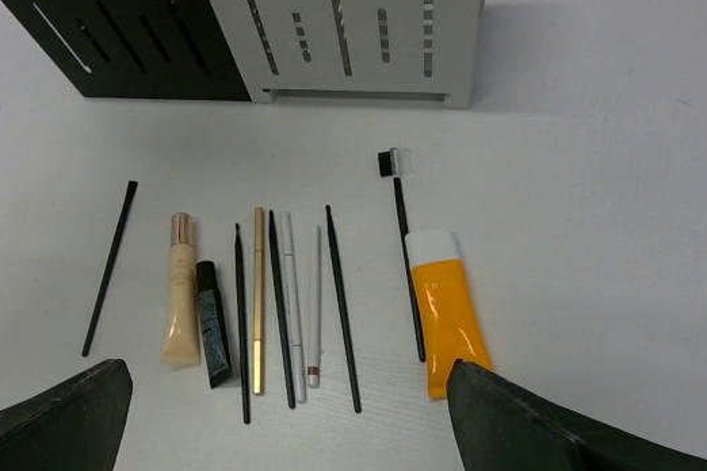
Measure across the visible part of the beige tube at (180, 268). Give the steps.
Actual size: about 12.7 cm
Edges: (180, 213), (180, 367)
Size in pixels = 367 - 213 = 154 px
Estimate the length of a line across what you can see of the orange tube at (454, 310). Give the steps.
Actual size: about 3.7 cm
Edges: (419, 316), (475, 307)
Size in pixels = sqrt((475 - 419)^2 + (316 - 307)^2) = 57 px
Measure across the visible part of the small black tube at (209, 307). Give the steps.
Actual size: about 9.7 cm
Edges: (203, 261), (221, 383)
Size in pixels = sqrt((221 - 203)^2 + (383 - 261)^2) = 123 px
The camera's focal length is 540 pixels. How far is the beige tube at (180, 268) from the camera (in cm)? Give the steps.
Distance = focal length * actual size / size in pixels = 540 * 12.7 / 154 = 44.5 cm
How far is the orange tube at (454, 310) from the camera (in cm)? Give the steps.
Distance = focal length * actual size / size in pixels = 540 * 3.7 / 57 = 35.1 cm
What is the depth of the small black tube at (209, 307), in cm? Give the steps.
Distance = focal length * actual size / size in pixels = 540 * 9.7 / 123 = 42.6 cm
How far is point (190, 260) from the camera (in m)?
0.425
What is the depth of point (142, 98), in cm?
51.5
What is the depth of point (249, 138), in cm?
46.8
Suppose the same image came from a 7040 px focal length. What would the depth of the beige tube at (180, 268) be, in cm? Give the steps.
Distance = focal length * actual size / size in pixels = 7040 * 12.7 / 154 = 580.6 cm
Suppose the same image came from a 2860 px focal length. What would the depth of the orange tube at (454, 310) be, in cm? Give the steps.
Distance = focal length * actual size / size in pixels = 2860 * 3.7 / 57 = 185.6 cm
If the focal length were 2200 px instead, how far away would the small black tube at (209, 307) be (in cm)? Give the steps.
Distance = focal length * actual size / size in pixels = 2200 * 9.7 / 123 = 173.5 cm
